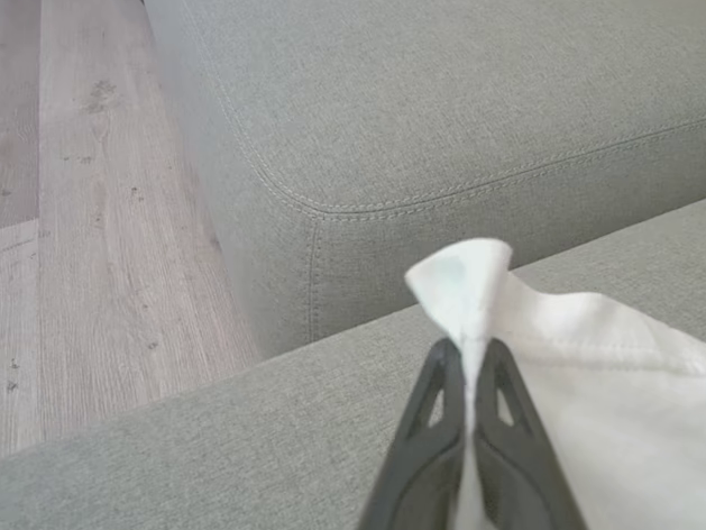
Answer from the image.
> Is the spot at (547,138) more than 800 millimetres from where the picture was taken? Answer yes or no.
no
> Is the spot at (330,155) more than 1000 millimetres from where the picture was taken? Answer yes or no.
no
> Is the spot at (434,11) more than 300 millimetres from where the picture was taken? Answer yes or no.
yes
> Is the spot at (199,270) more than 400 millimetres from where the picture was taken? Answer yes or no.
yes
> Is the spot at (682,293) more than 500 millimetres from where the picture was taken? Answer yes or no.
no
> Is the spot at (289,3) more than 400 millimetres from where the picture was taken? Answer yes or no.
yes
